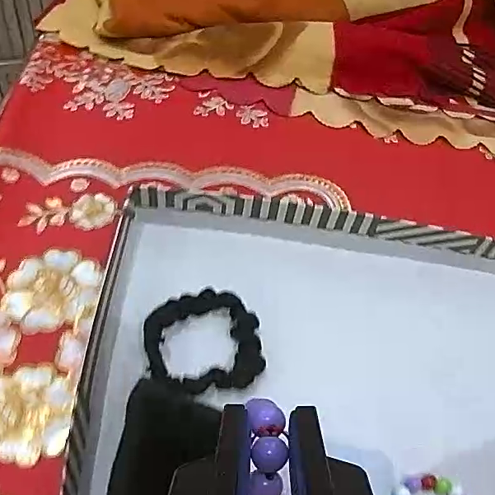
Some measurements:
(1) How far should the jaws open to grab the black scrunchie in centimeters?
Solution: Roughly 6.2 centimetres
